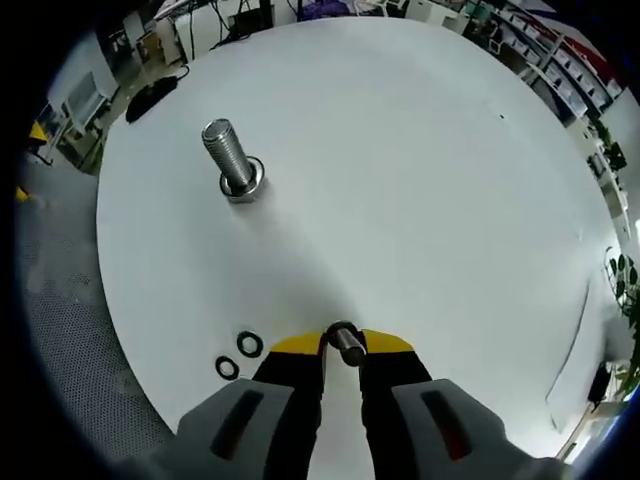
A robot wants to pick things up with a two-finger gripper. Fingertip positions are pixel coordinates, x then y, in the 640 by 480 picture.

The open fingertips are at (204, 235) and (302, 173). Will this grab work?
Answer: No

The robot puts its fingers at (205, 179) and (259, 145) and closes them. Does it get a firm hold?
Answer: Yes

